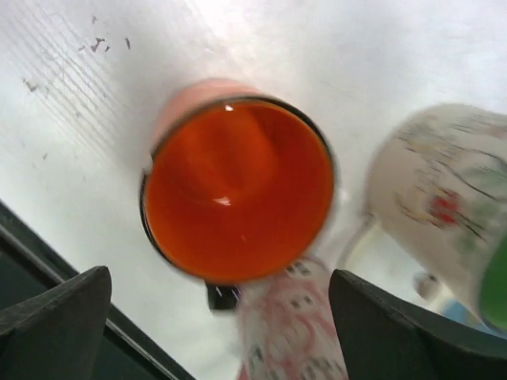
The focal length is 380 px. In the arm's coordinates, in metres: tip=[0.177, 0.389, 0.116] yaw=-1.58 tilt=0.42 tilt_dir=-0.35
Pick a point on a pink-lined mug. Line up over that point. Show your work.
Pink-lined mug: pixel (293, 368)
Going straight down, the gripper lands at: (197, 182)
Offset right in the image ≈ 0.042 m
Offset up in the image ≈ -0.075 m
Image right, in the arm's axes = (cos(yaw), sin(yaw)) = (cos(-1.58), sin(-1.58)) = (-0.009, -1.000)
Image up, in the arm's axes = (-sin(yaw), cos(yaw)) = (1.000, -0.009)
Move = offset right × image right + offset up × image up = 0.042 × (-0.009, -1.000) + (-0.075) × (1.000, -0.009) = (-0.075, -0.041) m
New position = tip + move = (0.177, 0.389) + (-0.075, -0.041) = (0.102, 0.348) m
Distance to move = √((-0.075)² + (-0.041)²) = 0.085 m
Already lined up (within 0.02 m)? 0.085 ≥ 0.02, so no
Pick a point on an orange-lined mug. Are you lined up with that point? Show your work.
Orange-lined mug: pixel (239, 181)
Going straight down, the gripper lands at: (197, 182)
Offset right in the image ≈ 0.026 m
Offset up in the image ≈ -0.001 m
Image right, in the arm's axes = (cos(yaw), sin(yaw)) = (cos(-1.58), sin(-1.58)) = (-0.009, -1.000)
Image up, in the arm's axes = (-sin(yaw), cos(yaw)) = (1.000, -0.009)
Move = offset right × image right + offset up × image up = 0.026 × (-0.009, -1.000) + (-0.001) × (1.000, -0.009) = (-0.001, -0.026) m
New position = tip + move = (0.177, 0.389) + (-0.001, -0.026) = (0.176, 0.363) m
Distance to move = √((-0.001)² + (-0.026)²) = 0.026 m
Lined up (within 0.02 m)? 0.026 ≥ 0.02, so no
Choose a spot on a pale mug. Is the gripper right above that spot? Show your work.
Pale mug: pixel (451, 186)
Going straight down, the gripper lands at: (197, 182)
Offset right in the image ≈ 0.124 m
Offset up in the image ≈ 0.017 m
Image right, in the arm's axes = (cos(yaw), sin(yaw)) = (cos(-1.58), sin(-1.58)) = (-0.009, -1.000)
Image up, in the arm's axes = (-sin(yaw), cos(yaw)) = (1.000, -0.009)
Move = offset right × image right + offset up × image up = 0.124 × (-0.009, -1.000) + 0.017 × (1.000, -0.009) = (0.016, -0.124) m
New position = tip + move = (0.177, 0.389) + (0.016, -0.124) = (0.193, 0.265) m
Distance to move = √(0.016² + (-0.124)²) = 0.125 m
Lined up (within 0.02 m)? 0.125 ≥ 0.02, so no
